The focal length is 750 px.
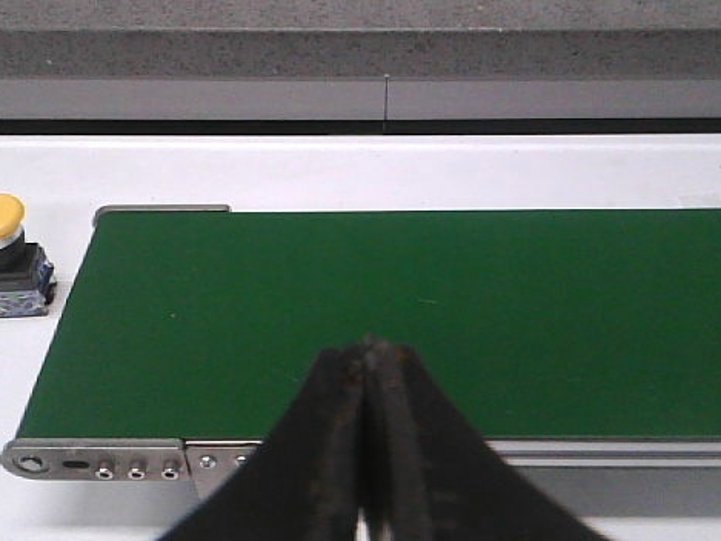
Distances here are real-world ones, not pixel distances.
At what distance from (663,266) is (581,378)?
0.304 feet

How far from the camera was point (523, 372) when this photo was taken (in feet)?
1.18

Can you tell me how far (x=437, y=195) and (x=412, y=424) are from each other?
0.47 meters

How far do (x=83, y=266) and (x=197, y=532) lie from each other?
14.55 inches

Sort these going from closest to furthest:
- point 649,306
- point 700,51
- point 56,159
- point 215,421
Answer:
point 215,421 < point 649,306 < point 700,51 < point 56,159

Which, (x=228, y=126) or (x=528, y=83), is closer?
(x=528, y=83)

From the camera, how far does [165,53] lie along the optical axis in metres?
0.55

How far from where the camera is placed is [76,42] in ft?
1.77

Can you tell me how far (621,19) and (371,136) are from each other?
0.20 metres

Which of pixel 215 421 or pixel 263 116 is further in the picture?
pixel 263 116

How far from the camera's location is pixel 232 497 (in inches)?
3.03

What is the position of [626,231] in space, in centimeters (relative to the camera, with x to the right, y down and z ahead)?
(15.0, -2.2, 42.5)

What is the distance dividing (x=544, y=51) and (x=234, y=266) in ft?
0.95

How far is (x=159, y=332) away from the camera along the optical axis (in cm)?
38.0

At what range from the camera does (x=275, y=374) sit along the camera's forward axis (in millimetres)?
361

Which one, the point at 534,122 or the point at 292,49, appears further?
the point at 534,122

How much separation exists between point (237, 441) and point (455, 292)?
135 mm

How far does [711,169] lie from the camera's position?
568 mm

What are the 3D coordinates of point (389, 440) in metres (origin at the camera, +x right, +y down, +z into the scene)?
(0.003, 0.020, 0.090)

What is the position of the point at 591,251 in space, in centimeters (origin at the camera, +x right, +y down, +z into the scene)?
(12.7, -1.1, 41.5)

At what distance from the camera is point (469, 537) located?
0.230ft

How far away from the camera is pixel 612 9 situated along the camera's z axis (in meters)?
0.55

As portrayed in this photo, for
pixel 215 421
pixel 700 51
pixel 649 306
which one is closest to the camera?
pixel 215 421
